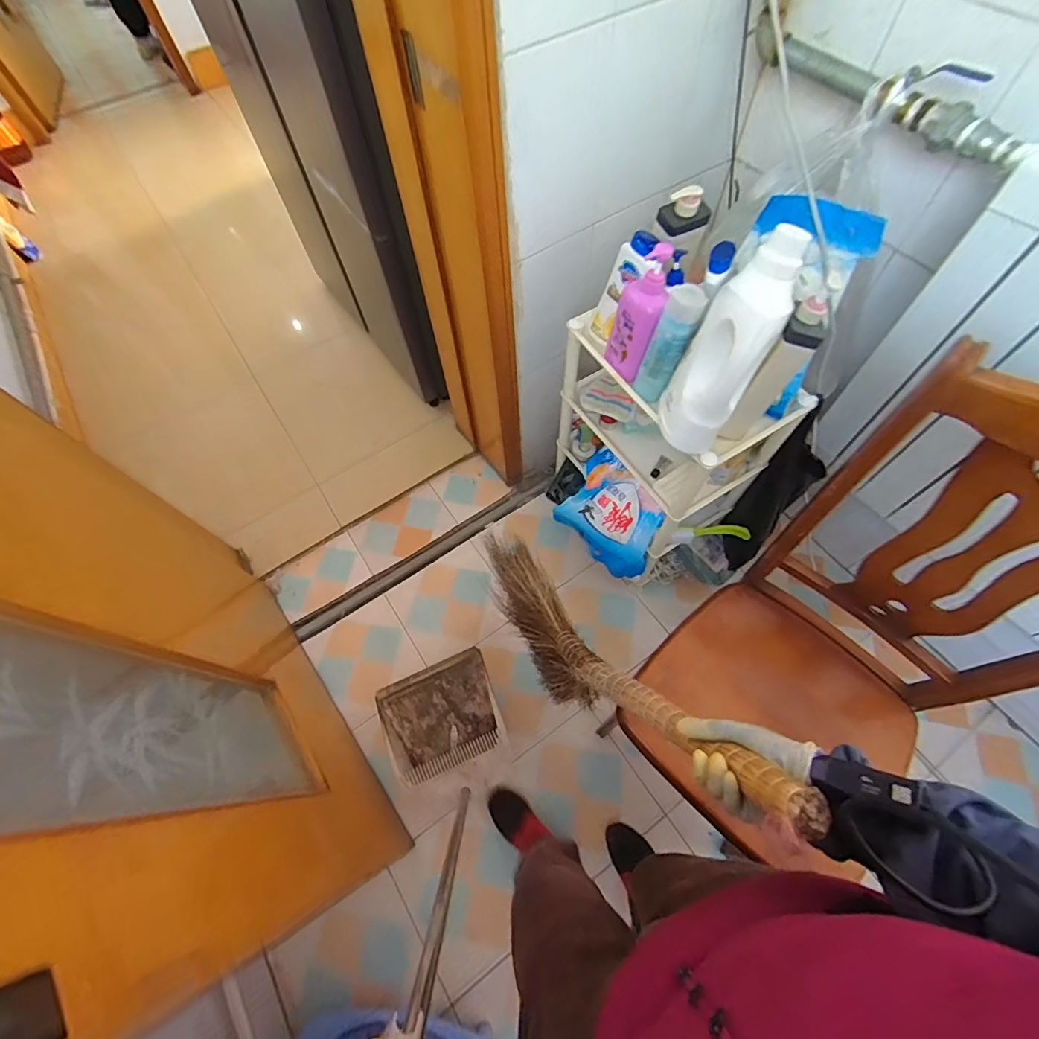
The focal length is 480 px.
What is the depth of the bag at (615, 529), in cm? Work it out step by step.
Opposite edges: (568, 497), (644, 573)
Physical size ~ 27.3 cm
Size in the image = sqrt((644 - 568)**2 + (573 - 497)**2) = 107 px
Distance = focal length * physical size / size in the image = 480 * 27.3 / 107 = 122.5 cm
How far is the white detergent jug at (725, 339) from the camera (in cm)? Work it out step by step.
Opposite edges: (802, 229), (668, 444)
Physical size ~ 38.0 cm
Size in the image = sqrt((802 - 668)**2 + (444 - 229)**2) = 253 px
Distance = focal length * physical size / size in the image = 480 * 38.0 / 253 = 72.1 cm
